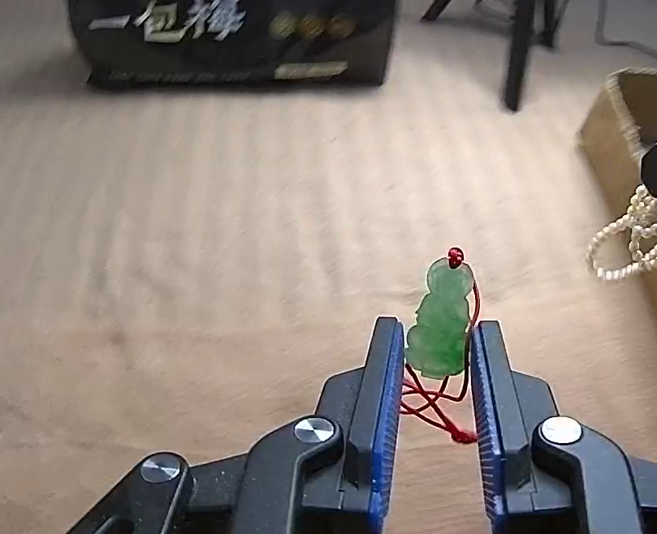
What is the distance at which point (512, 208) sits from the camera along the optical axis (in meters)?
0.289

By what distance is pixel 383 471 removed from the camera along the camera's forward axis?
0.250 feet

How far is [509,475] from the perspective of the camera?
0.228ft

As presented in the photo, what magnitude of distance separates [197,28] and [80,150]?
0.376 ft

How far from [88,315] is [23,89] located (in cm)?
22.8

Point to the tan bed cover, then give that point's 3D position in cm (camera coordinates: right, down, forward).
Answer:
[105,264], at (-12.5, 0.1, 26.0)

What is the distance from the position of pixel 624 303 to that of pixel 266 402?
202mm

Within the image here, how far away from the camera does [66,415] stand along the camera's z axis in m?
0.213

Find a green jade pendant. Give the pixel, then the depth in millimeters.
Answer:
(442, 325), 121 millimeters

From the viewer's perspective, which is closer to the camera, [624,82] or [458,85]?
[624,82]

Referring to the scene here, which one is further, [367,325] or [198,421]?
[367,325]

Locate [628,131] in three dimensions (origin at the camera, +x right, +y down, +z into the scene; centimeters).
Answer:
(16.9, -7.6, 24.0)

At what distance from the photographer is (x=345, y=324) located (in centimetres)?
24.6

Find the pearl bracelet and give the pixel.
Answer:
(637, 234)

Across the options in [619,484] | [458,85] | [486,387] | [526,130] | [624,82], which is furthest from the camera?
[458,85]

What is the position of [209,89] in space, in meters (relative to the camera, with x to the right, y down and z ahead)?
(-0.090, -0.125, 0.342)

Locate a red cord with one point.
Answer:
(435,411)

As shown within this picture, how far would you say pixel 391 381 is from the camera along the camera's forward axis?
0.317 ft

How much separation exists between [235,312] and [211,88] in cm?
18.0

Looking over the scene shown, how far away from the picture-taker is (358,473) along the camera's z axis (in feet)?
0.246

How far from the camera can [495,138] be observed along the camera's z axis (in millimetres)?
324
